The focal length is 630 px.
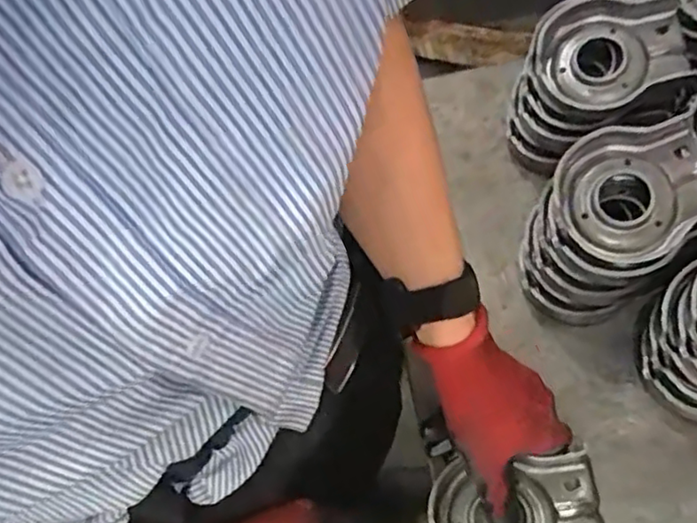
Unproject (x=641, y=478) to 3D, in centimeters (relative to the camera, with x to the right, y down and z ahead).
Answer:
(22.8, 16.7, 44.9)

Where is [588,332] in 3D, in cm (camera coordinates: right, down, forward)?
(20.3, 6.0, 51.1)

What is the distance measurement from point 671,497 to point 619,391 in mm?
91

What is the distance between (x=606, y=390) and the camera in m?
0.486

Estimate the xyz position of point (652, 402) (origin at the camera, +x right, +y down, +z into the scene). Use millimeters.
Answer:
(240, 110, 465)

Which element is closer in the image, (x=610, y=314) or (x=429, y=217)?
(x=429, y=217)

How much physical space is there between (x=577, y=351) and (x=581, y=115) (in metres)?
0.197

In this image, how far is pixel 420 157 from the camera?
0.363m

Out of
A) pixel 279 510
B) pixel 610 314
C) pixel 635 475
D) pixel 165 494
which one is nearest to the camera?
pixel 165 494

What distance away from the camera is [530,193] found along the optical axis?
596 millimetres

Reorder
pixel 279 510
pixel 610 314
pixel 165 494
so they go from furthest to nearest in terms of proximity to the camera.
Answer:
1. pixel 610 314
2. pixel 279 510
3. pixel 165 494

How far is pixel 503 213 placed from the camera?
1.948 feet

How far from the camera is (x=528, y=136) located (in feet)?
1.941

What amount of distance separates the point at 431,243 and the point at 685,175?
0.250 meters

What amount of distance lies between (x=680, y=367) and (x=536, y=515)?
0.500 ft

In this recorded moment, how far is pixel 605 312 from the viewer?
0.491 meters

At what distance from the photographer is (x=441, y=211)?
1.215 ft

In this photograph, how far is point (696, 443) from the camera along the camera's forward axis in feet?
1.480

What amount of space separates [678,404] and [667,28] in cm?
31.7

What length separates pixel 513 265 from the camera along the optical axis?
0.574 meters

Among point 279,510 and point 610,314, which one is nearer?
point 279,510

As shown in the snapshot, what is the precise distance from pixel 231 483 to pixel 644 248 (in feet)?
1.105

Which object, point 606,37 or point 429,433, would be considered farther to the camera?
point 606,37
